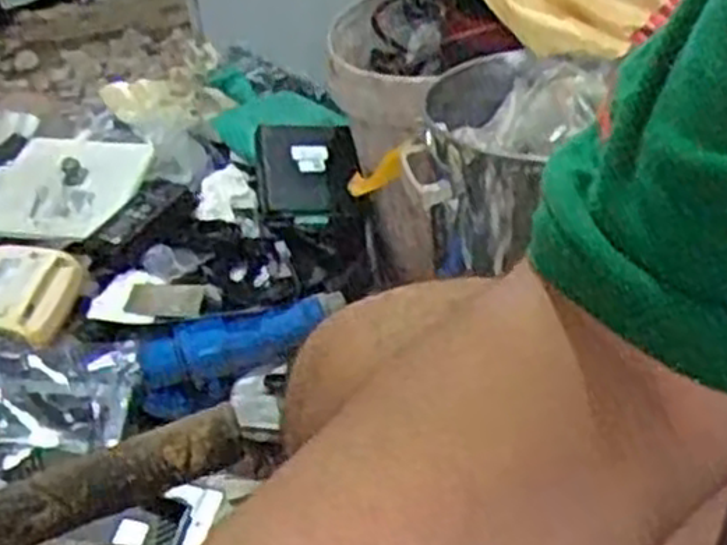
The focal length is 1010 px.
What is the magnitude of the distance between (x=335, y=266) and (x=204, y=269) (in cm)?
16.2

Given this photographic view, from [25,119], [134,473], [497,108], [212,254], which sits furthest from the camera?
[25,119]

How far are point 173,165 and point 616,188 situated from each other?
1.138 m

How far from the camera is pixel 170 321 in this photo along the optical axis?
1.163 metres

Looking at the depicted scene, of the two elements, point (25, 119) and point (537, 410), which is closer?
point (537, 410)

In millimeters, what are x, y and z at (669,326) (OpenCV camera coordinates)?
(86, 15, 282)

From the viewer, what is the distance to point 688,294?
27.5cm

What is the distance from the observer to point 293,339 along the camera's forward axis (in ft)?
3.715

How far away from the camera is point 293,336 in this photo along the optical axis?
113.4cm

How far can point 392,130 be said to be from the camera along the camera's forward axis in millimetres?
1130

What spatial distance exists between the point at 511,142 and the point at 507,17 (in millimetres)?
143

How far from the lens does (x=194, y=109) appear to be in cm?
147.0

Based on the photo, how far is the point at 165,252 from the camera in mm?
1240

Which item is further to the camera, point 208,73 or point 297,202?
point 208,73

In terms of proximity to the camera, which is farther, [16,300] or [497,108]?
[16,300]

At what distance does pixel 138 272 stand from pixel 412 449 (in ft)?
3.206

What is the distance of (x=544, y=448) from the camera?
270 millimetres

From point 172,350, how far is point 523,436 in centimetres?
88.4

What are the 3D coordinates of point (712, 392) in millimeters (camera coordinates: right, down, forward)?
(100, 35, 289)

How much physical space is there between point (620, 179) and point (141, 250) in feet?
3.321

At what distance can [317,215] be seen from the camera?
1.254 meters

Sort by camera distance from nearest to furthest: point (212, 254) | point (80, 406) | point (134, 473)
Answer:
1. point (134, 473)
2. point (80, 406)
3. point (212, 254)

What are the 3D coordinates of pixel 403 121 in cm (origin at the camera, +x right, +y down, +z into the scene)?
(4.5, -16.7, 111.9)
